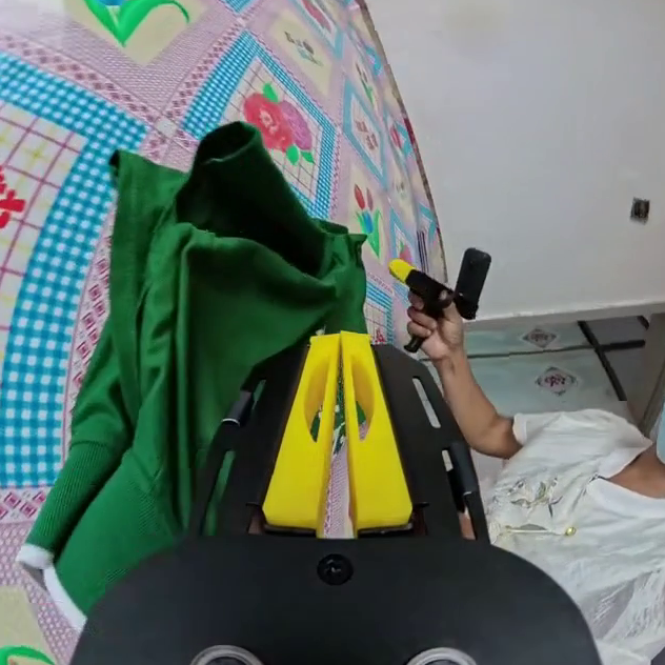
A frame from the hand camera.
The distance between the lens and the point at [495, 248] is 119 cm.
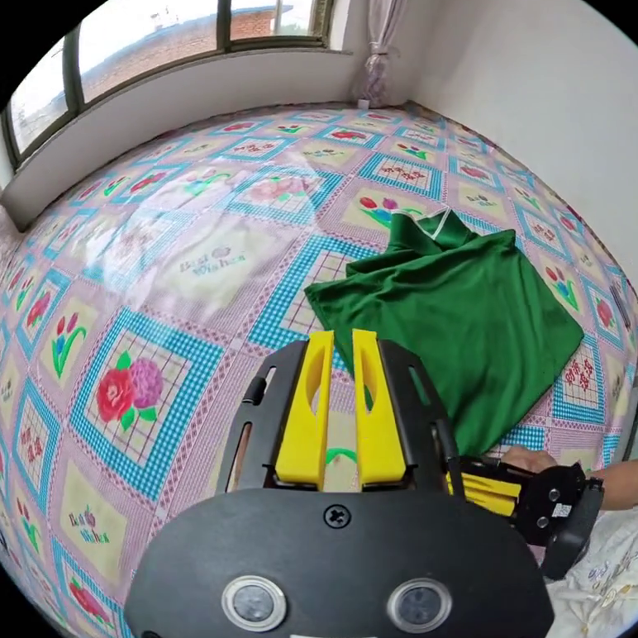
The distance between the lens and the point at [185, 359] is 31 cm.
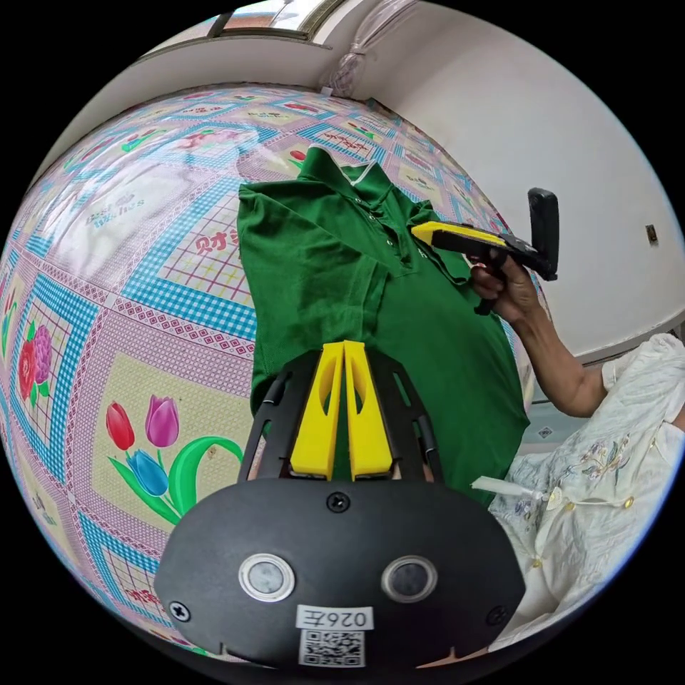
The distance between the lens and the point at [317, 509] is 4 cm.
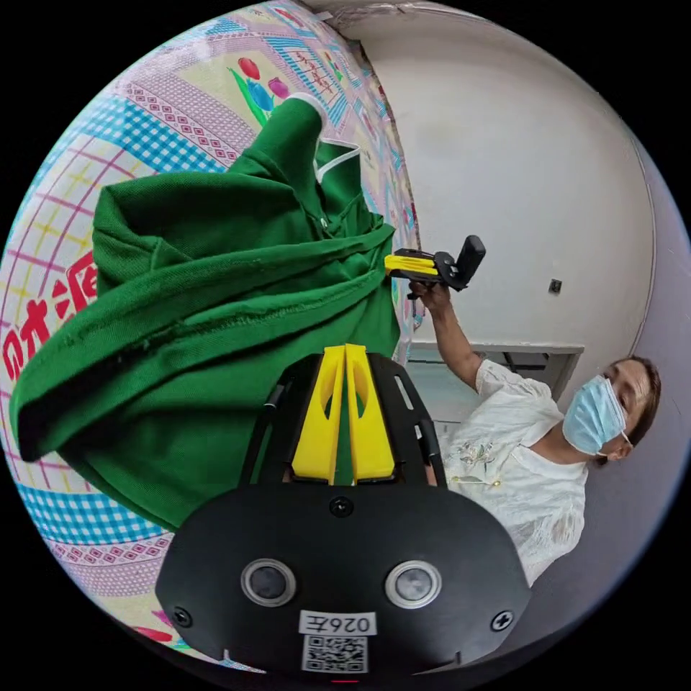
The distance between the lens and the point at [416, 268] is 33 cm.
